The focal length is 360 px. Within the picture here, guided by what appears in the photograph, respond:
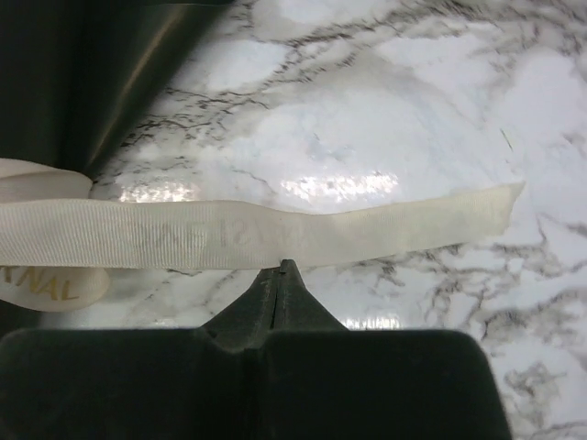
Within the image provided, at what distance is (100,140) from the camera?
151 millimetres

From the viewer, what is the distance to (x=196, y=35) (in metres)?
0.159

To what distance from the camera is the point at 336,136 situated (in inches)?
7.19

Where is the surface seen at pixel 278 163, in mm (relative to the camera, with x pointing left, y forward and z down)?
(9, 179, -29)

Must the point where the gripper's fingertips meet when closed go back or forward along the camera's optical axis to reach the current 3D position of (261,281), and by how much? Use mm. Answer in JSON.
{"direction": "back", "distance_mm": 31}

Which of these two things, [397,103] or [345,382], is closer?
[345,382]

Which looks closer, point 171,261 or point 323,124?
point 171,261

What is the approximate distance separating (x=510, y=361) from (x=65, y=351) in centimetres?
21.9

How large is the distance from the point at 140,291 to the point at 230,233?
53mm

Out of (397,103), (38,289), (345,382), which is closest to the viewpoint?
(345,382)

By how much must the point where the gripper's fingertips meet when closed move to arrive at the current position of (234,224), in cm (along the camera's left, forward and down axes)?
(2.2, 1.6, -1.9)

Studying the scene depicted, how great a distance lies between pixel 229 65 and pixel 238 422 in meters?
0.165

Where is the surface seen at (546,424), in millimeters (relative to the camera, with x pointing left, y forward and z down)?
(-136, 194, 111)

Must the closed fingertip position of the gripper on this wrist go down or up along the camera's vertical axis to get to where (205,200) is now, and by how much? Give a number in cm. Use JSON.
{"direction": "up", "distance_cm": 3.0}

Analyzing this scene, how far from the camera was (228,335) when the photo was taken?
0.076 m

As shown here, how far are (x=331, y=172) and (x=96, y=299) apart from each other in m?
0.124

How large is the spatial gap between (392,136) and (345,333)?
168 mm

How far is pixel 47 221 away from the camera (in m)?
0.134

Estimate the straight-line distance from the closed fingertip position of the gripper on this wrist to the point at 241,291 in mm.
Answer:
37

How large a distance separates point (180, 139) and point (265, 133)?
4.1 cm

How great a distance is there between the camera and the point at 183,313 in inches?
6.79

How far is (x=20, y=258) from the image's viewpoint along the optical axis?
0.129m

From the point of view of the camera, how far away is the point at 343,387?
3.1cm

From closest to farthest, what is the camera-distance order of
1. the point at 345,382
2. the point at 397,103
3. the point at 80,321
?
the point at 345,382 → the point at 80,321 → the point at 397,103

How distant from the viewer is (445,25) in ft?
0.625

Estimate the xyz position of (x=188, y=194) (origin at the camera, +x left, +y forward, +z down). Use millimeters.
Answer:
(52, 173, -13)

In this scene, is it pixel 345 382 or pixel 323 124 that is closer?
pixel 345 382
